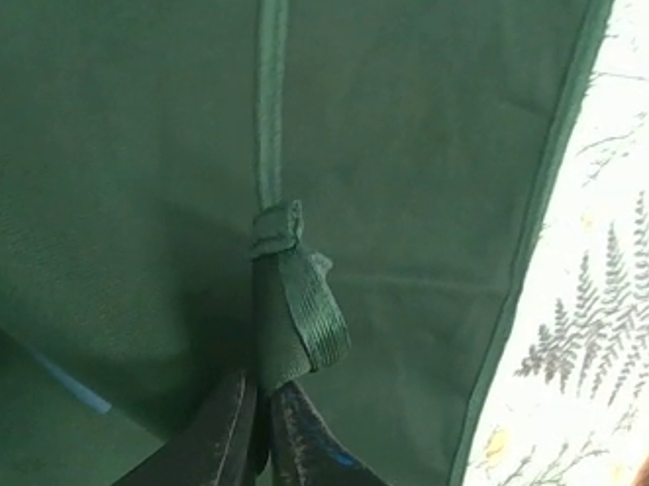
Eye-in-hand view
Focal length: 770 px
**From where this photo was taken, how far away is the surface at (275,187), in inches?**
7.5

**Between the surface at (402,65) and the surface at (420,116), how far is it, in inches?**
0.6

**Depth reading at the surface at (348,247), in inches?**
8.3

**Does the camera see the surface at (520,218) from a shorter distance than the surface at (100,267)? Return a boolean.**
False

